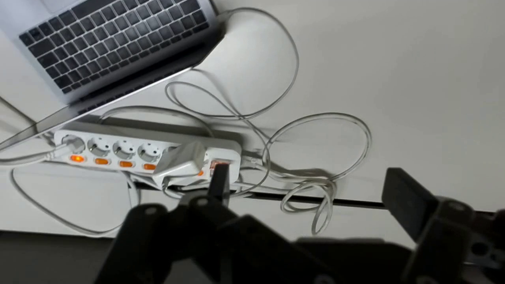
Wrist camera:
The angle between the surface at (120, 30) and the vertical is 88 deg.
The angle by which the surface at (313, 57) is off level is 0 deg.
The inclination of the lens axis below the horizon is 59 deg.
